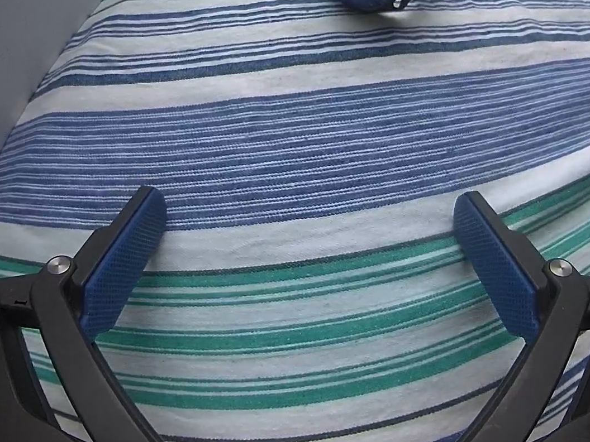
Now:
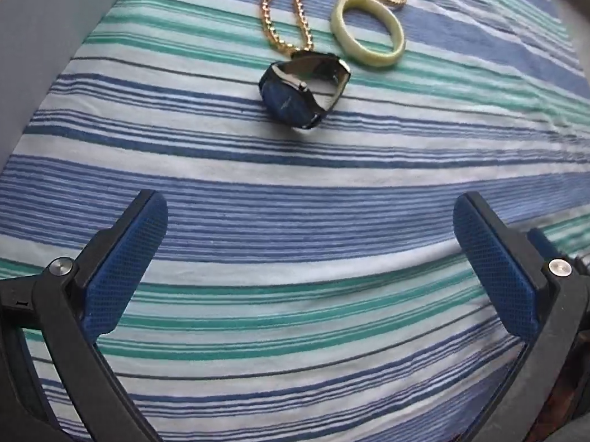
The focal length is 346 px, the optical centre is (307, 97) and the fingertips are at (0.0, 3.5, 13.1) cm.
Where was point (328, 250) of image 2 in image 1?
[490, 164]
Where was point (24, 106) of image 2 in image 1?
[28, 73]
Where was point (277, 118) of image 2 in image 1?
[356, 9]
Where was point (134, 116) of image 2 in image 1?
[162, 45]
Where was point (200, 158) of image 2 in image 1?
[259, 71]
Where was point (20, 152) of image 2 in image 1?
[22, 121]
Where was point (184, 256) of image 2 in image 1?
[245, 216]
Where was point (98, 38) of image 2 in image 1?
out of view
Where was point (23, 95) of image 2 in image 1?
[26, 60]
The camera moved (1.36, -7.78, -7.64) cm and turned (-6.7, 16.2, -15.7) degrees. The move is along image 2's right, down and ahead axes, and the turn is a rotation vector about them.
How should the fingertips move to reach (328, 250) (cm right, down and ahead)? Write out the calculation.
Match in image 1: (490, 164)
Lens distortion: large, but it mostly cancels out here
Without the rotation = (490, 164) rotated by (6.7, -16.2, 15.7) degrees = (361, 148)
Disparity in y = 148 - 250 = -102 px
Pixels from centre = 148 - 97 = 51 px
Depth = (focal length * move down - pixels from centre * move ahead) / disparity = (346 * (-7.78) - 51 * (-7.64)) / (-102) = (-2691.88 - (-389.64)) / (-102) = -2302.24 / (-102) = 22.6 cm
Right of the camera: about 1.5 cm
Down from the camera: about 10.8 cm
Offset = (right, down, depth) - fingertips = (1.5, 10.8, 22.6) - (0.0, 3.5, 13.1) = (1.5, 7.3, 9.5) cm
Between the fingers? no
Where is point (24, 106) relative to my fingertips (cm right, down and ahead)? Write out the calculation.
Match in image 1: (28, 73)
Lens distortion: too large to triangulate
Estimated depth: about 15.7 cm
Right of the camera: about -17.1 cm
Down from the camera: about 0.6 cm
Offset = (right, down, depth) - fingertips = (-17.1, 0.6, 15.7) - (0.0, 3.5, 13.1) = (-17.1, -2.9, 2.6) cm
Between the fingers? no
